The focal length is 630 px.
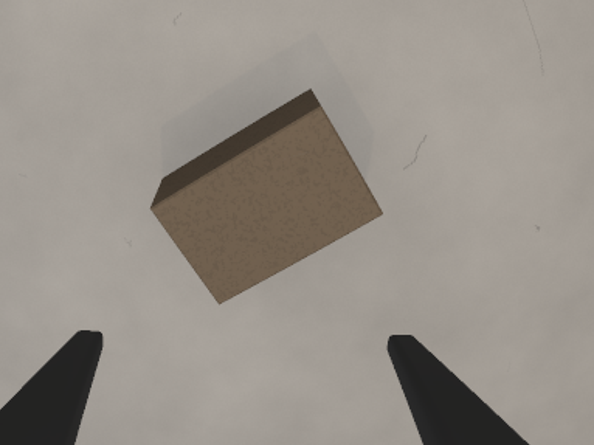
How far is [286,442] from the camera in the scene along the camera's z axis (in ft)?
1.02

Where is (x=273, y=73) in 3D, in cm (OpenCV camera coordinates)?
(-0.9, -5.8, 24.2)

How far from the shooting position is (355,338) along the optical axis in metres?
0.29

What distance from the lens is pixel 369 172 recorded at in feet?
0.85

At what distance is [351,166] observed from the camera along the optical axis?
0.718 ft

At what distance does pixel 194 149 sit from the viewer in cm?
25.1

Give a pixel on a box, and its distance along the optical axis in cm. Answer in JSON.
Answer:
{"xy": [264, 199], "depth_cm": 22.1}

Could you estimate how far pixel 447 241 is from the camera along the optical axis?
0.899 ft

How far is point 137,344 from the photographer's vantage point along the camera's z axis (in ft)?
0.93

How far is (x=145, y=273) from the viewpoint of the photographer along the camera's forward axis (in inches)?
10.61
